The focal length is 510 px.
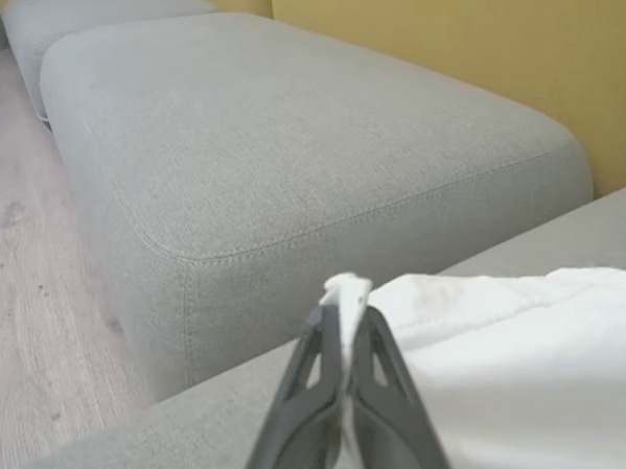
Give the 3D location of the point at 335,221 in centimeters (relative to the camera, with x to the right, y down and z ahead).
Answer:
(2.2, -1.1, 47.8)

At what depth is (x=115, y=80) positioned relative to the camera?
0.828 meters

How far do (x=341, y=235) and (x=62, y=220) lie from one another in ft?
3.082

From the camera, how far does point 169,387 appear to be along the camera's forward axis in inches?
18.53

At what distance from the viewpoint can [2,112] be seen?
193.6cm

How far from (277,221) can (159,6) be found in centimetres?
131.4

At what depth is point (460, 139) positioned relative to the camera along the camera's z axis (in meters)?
0.573

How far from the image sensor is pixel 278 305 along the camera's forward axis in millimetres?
452

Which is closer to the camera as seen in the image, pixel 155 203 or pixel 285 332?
pixel 285 332

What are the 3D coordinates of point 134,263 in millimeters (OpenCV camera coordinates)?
(-166, 28, 488)

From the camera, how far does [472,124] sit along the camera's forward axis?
0.601 m

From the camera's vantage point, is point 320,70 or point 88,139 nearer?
point 88,139

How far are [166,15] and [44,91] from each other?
17.77 inches

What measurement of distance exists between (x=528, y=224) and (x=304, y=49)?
530 millimetres

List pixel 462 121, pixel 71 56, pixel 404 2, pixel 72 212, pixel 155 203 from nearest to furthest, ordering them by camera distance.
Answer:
pixel 155 203 → pixel 462 121 → pixel 404 2 → pixel 71 56 → pixel 72 212

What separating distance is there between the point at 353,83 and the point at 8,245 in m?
0.850

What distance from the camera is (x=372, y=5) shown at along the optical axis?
101.9 cm

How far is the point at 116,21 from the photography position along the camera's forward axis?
1.353m

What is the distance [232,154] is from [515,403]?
0.458 m

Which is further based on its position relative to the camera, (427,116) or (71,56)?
(71,56)

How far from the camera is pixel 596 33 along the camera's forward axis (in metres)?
0.629

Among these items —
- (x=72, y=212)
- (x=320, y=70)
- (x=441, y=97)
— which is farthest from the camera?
(x=72, y=212)

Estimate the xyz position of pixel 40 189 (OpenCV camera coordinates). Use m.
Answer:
(-0.695, -0.113, 1.353)
